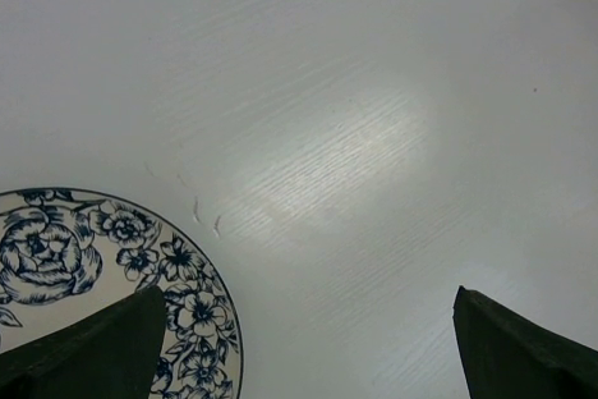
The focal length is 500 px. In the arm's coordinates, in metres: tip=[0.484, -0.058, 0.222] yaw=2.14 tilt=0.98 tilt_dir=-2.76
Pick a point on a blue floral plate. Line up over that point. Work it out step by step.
Blue floral plate: at (14, 266)
Where the gripper would land: (239, 290)
Offset right in the image ≈ -0.135 m
Offset up in the image ≈ 0.015 m
Image right, in the arm's axes = (cos(yaw), sin(yaw)) = (cos(2.14), sin(2.14)) = (-0.539, 0.842)
Image up, in the arm's axes = (-sin(yaw), cos(yaw)) = (-0.842, -0.539)
Move = offset right · image right + offset up · image up = -0.135 · (-0.539, 0.842) + 0.015 · (-0.842, -0.539) = (0.060, -0.122) m
Target = tip + move = (0.484, -0.058) + (0.060, -0.122) = (0.544, -0.180) m
Distance to move = √(0.060² + (-0.122)²) = 0.136 m
Lined up to begin with (within 0.02 m)? 0.136 ≥ 0.02, so no
